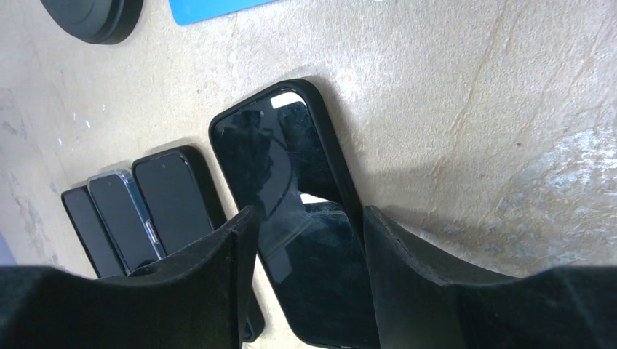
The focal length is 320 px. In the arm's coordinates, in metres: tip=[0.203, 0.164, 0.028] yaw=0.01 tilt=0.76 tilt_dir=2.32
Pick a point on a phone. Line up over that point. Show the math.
Phone: at (273, 137)
Spot straight below the gripper: (318, 206)
Offset right in the image ≈ -0.025 m
Offset up in the image ≈ 0.031 m
Image right, in the arm's axes = (cos(yaw), sin(yaw)) = (cos(0.01), sin(0.01)) = (1.000, 0.010)
Image up, in the arm's axes = (-sin(yaw), cos(yaw)) = (-0.010, 1.000)
Move = offset right * image right + offset up * image up = -0.025 * (1.000, 0.010) + 0.031 * (-0.010, 1.000) = (-0.025, 0.031) m
Goal = tip + move = (0.203, 0.164) + (-0.025, 0.031) = (0.178, 0.195) m
Distance to move = sqrt((-0.025)^2 + 0.031^2) = 0.040 m
Lined up already (within 0.02 m)? 0.040 >= 0.02, so no
